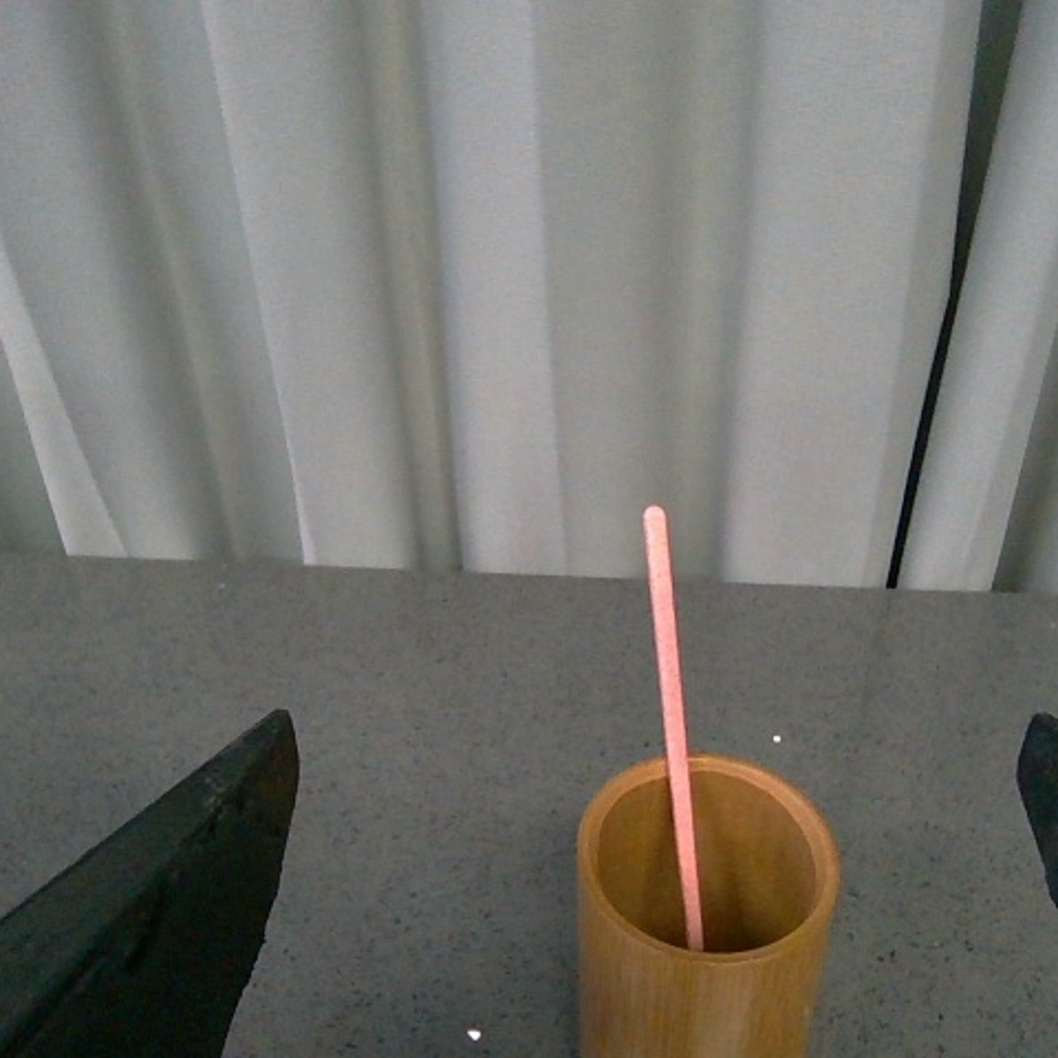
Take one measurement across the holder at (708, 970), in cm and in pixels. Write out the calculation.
True size ≈ 7.5 cm
Opposite edges: (580, 905), (834, 905)
Apparent size = 834 - 580 = 254 px
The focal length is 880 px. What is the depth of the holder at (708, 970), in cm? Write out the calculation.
Depth = focal length · true size / apparent size = 880 · 7.5 / 254 = 26.0 cm
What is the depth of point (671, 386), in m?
0.588
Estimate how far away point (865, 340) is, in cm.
54.5
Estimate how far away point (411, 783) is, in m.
0.479
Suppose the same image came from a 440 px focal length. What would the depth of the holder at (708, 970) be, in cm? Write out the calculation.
Depth = focal length · true size / apparent size = 440 · 7.5 / 254 = 13.0 cm
